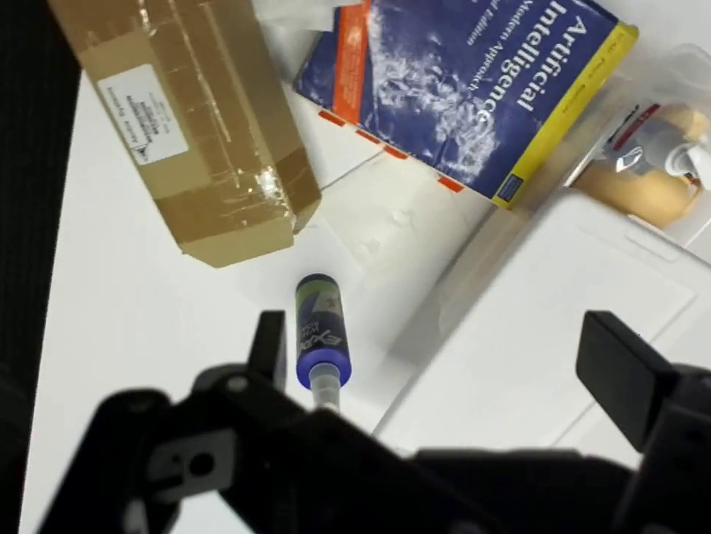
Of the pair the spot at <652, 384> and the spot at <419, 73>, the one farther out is the spot at <419, 73>.
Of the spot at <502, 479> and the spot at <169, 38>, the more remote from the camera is the spot at <169, 38>.
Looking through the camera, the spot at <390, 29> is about 454 millimetres away.
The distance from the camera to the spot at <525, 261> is 475 millimetres.
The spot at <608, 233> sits 459 millimetres from the camera.
